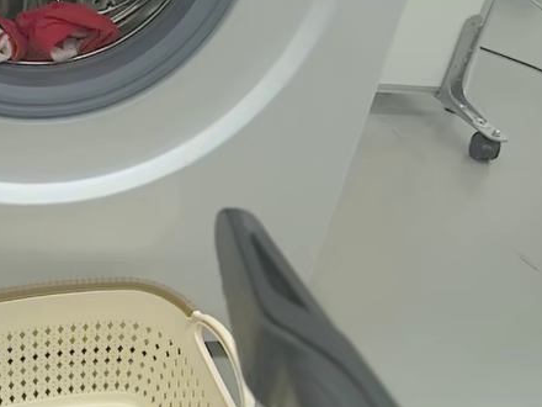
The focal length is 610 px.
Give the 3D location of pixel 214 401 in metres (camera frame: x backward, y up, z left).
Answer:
(-0.497, -0.154, 0.046)

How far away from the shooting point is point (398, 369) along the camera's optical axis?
74.3 cm

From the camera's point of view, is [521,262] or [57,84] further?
[521,262]

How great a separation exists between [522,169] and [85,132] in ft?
3.15

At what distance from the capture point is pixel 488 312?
0.88 m

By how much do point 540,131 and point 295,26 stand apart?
1.05m

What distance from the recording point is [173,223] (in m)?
0.53

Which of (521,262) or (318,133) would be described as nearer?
(318,133)

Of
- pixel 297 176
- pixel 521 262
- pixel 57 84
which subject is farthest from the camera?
pixel 521 262

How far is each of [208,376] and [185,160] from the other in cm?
17.1

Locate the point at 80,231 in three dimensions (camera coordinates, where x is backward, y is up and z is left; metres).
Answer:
(-0.502, -0.027, 0.159)

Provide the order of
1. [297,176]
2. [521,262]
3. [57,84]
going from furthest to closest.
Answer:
[521,262] > [297,176] > [57,84]

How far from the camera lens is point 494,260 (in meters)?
0.98

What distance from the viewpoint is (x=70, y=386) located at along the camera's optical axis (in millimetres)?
556

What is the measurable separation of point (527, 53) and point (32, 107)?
1.70 metres

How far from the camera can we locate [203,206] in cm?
52.9

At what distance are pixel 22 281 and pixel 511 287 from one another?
677mm

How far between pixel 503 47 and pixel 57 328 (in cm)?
167.2

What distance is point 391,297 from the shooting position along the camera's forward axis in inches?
33.30

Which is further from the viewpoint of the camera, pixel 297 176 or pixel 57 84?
pixel 297 176

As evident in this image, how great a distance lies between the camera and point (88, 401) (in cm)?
56.5

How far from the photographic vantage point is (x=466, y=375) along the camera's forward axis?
0.77 m

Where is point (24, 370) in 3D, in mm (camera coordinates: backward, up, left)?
(-523, -153, 217)
